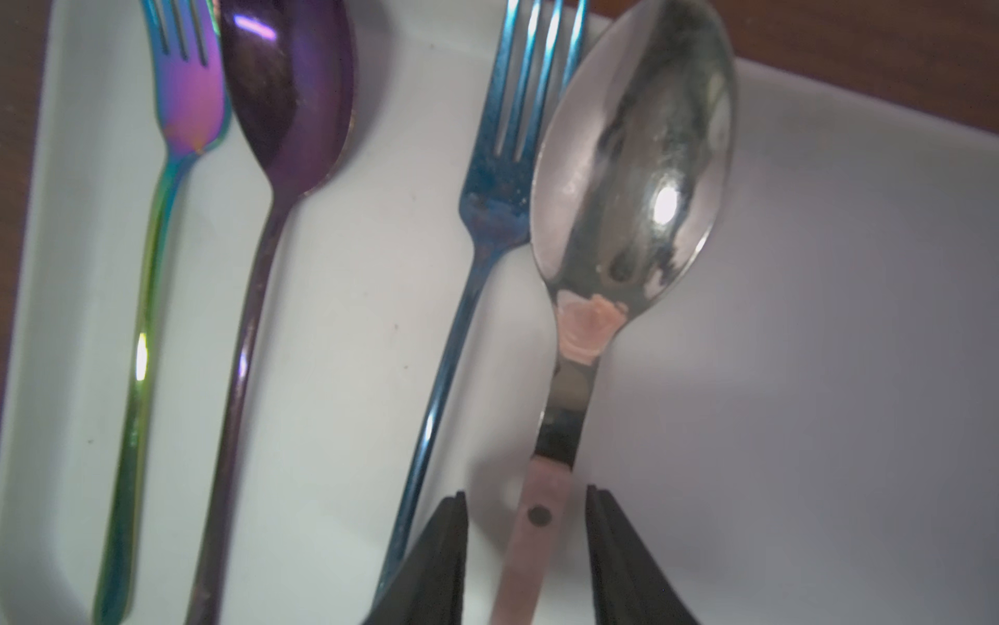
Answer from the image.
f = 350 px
Should a gripper that must stay clear of the silver spoon located at (x=633, y=178) avoid moving right from the rainbow fork located at (x=183, y=102), as seen by the camera?
a) yes
b) no
=> a) yes
If you covered the half of the photo that does show the rainbow fork located at (x=183, y=102), which half would stay visible, right or left?
a) right
b) left
=> a) right
If the goal is to get the dark purple spoon located at (x=287, y=108) nearer the photo's vertical midline, should I tap its left or right side?
a) right
b) left
=> b) left
If this picture were rotated 180 degrees, would the dark purple spoon located at (x=287, y=108) end up to the right or left of the blue fork located at (x=503, y=178)?
a) right
b) left
=> a) right
Which half of the frame is the worse place to drop a tool that must not touch the part of the white tray located at (x=810, y=324), left or right?
a) right
b) left
=> a) right
